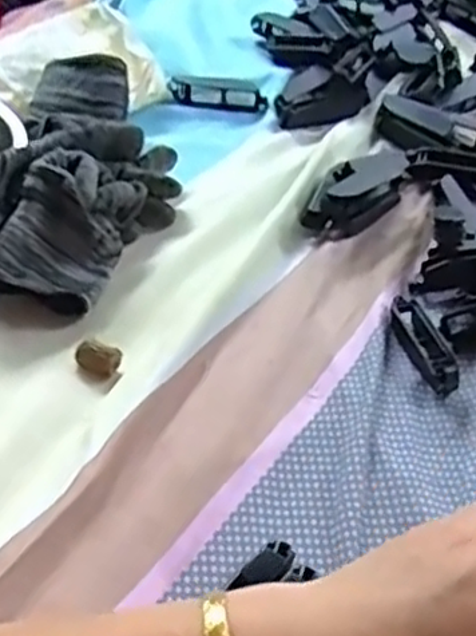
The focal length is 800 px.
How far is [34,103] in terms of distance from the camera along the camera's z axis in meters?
0.629

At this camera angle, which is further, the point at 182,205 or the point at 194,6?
the point at 194,6

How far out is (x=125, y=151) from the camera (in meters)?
0.592

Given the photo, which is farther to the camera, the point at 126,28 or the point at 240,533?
the point at 126,28

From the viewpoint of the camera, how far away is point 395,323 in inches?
19.81

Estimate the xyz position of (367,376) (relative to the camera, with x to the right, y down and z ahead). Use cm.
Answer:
(7.6, 3.5, 46.9)

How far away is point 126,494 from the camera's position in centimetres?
41.0

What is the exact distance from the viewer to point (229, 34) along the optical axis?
804 mm

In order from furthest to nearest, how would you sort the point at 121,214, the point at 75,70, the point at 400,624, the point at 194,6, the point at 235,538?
1. the point at 194,6
2. the point at 75,70
3. the point at 121,214
4. the point at 235,538
5. the point at 400,624

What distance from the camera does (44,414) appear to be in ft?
1.504

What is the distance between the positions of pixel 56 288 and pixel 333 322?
169 millimetres

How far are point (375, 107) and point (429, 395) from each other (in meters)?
0.308

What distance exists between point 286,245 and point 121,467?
0.215m

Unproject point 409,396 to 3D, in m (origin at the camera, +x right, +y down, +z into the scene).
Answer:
(0.100, 0.046, 0.462)

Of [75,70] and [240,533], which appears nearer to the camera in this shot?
[240,533]

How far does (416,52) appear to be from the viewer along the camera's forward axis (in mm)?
739

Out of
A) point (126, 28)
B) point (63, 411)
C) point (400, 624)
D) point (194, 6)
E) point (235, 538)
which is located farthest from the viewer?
point (194, 6)

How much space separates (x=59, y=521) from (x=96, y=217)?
0.213 m

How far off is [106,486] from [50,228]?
179 millimetres

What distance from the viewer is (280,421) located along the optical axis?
0.447 metres

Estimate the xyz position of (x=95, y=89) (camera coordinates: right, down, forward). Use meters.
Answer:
(-0.100, -0.159, 0.634)

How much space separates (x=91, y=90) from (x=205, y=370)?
0.261m

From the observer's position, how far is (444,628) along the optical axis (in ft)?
0.802
